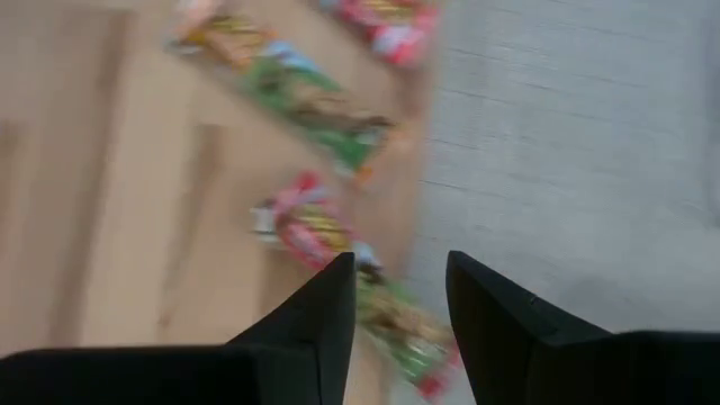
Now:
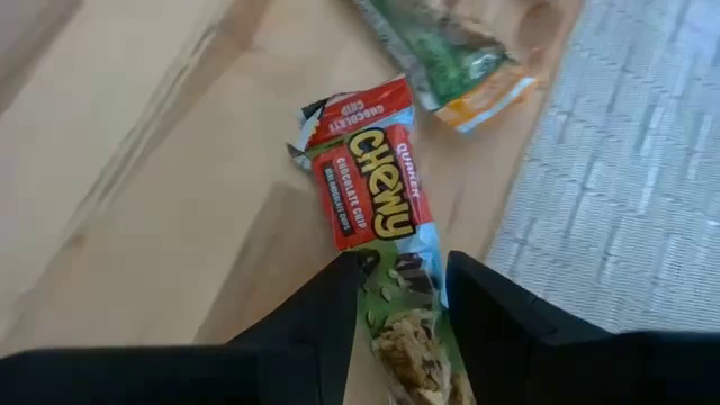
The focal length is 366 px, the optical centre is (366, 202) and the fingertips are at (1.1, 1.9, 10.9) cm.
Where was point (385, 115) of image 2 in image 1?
[312, 193]
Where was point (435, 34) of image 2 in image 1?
[335, 128]
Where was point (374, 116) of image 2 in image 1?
[306, 196]
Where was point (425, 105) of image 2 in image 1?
[342, 173]
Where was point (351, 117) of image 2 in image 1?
[293, 201]
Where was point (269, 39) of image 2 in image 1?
[229, 157]
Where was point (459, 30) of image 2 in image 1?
[350, 120]
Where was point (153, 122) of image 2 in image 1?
[177, 239]
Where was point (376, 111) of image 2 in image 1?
[307, 193]
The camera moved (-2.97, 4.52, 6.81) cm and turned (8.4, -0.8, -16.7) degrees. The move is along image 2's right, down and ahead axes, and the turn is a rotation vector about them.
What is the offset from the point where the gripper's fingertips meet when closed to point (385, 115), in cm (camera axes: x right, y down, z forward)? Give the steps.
Match in image 1: (312, 193)
Lens distortion: small
With the camera's turn undone = (312, 193) rotated by (-8.4, 0.8, 16.7) degrees = (314, 232)
Disparity in y = 232 − 115 = 117 px
Pixels from centre = 232 − 202 = 30 px
Depth = (focal length × move down − pixels from centre × move ahead) / disparity = (366 × 4.52 − 30 × 6.81) / 117 = (1654.32 − 204.3) / 117 = 1450.02 / 117 = 12.4 cm
Right of the camera = (x − centre x) × depth / focal length = (385 − 366) × 12.4 / 366 = 0.6 cm
Down from the camera = (y − centre y) × depth / focal length = (115 − 202) × 12.4 / 366 = -2.9 cm
Offset = (right, down, depth) − fingertips = (0.6, -2.9, 12.4) − (1.1, 1.9, 10.9) = (-0.5, -4.8, 1.5) cm
Between the fingers? no
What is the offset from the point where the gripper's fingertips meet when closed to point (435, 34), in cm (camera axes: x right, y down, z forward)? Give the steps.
Match in image 1: (335, 128)
Lens distortion: small
With the camera's turn undone = (335, 128) rotated by (-8.4, 0.8, 16.7) degrees = (355, 177)
Disparity in y = 177 − 34 = 143 px
Pixels from centre = 177 − 202 = -25 px
Depth = (focal length × move down − pixels from centre × move ahead) / disparity = (366 × 4.52 − (-25) × 6.81) / 143 = (1654.32 − (-170.25)) / 143 = 1824.57 / 143 = 12.8 cm
Right of the camera = (x − centre x) × depth / focal length = (435 − 366) × 12.8 / 366 = 2.4 cm
Down from the camera = (y − centre y) × depth / focal length = (34 − 202) × 12.8 / 366 = -5.9 cm
Offset = (right, down, depth) − fingertips = (2.4, -5.9, 12.8) − (1.1, 1.9, 10.9) = (1.3, -7.8, 1.9) cm
Between the fingers? no
